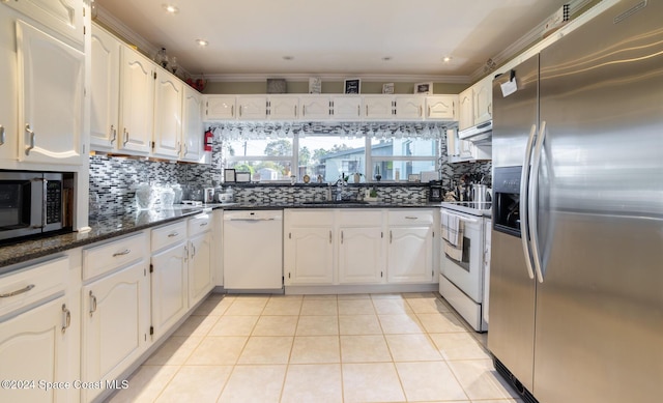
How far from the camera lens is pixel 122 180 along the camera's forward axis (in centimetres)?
259

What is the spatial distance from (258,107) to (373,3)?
1.69 m

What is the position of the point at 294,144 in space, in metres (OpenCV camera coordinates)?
(-0.46, -0.72, 3.85)

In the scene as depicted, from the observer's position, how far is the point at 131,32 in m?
2.65

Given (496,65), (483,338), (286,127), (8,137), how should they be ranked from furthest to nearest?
1. (286,127)
2. (496,65)
3. (483,338)
4. (8,137)

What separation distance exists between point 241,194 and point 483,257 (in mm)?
2765

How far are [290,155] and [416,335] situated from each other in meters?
2.50

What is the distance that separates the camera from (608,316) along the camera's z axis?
3.70 ft

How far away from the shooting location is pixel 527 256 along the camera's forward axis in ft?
4.90

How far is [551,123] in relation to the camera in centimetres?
139

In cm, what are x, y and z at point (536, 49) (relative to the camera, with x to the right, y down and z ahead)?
(148, -110, 221)

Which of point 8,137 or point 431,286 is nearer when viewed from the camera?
point 8,137

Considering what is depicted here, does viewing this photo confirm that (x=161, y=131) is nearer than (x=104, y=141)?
No

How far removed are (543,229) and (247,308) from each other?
2510mm

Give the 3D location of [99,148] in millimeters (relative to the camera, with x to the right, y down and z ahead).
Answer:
(-1520, -347, 2004)

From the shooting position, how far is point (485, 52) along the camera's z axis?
10.1 feet

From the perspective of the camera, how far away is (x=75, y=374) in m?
1.38

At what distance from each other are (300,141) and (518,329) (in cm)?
300

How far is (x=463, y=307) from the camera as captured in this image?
2.66 m

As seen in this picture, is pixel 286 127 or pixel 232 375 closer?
pixel 232 375

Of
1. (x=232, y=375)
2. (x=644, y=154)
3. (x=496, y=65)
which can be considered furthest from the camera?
(x=496, y=65)

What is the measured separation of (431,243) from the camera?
129 inches

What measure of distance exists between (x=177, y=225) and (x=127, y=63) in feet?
3.97
